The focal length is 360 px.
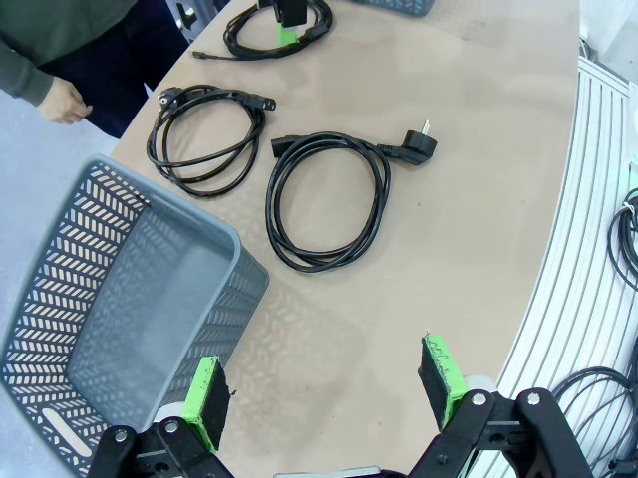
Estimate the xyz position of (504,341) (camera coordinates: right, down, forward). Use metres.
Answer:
(0.203, 0.106, 0.347)

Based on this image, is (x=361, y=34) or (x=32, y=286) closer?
(x=32, y=286)

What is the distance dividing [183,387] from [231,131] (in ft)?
1.057

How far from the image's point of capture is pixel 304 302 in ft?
1.270

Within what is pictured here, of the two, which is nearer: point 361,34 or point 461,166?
point 461,166

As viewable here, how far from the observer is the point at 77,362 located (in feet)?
1.310

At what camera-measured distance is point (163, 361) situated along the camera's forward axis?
386 millimetres

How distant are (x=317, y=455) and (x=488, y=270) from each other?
27.6 centimetres

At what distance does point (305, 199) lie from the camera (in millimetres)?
416

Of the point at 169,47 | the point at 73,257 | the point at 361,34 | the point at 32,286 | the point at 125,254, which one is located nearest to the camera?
the point at 32,286

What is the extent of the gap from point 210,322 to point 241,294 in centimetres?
4.8

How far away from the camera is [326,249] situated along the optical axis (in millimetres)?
398

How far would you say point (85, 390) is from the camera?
38.8 centimetres

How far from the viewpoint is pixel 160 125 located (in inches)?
17.41

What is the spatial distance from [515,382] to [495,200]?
0.941 ft

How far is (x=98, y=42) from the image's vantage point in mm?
601

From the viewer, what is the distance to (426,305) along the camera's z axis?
36.9 centimetres

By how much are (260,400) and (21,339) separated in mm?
300

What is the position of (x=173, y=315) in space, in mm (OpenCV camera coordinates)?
(-171, 85, 399)

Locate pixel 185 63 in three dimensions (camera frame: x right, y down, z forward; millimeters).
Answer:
(-212, -290, 503)

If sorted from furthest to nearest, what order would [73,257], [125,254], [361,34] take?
[361,34] > [125,254] > [73,257]

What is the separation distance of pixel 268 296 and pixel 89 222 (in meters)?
0.229
